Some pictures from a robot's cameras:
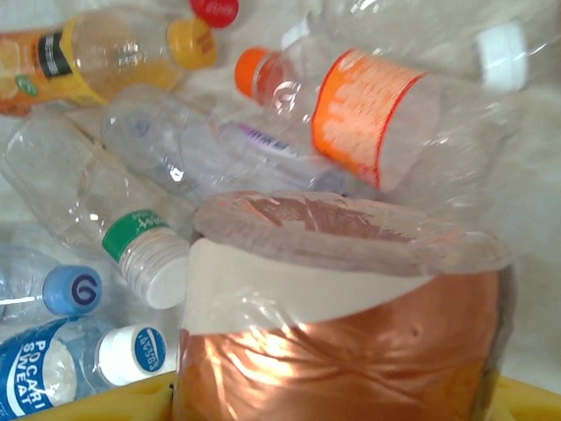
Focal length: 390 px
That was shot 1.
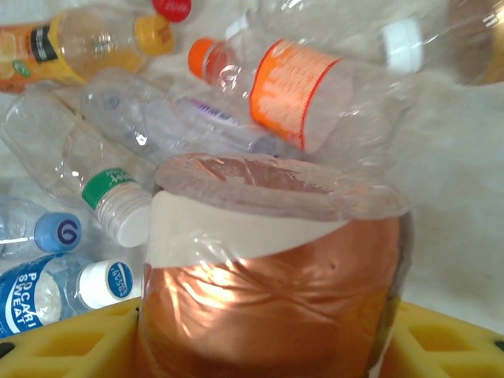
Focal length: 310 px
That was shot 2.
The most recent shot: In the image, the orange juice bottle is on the left.
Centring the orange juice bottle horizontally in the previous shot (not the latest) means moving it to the right.
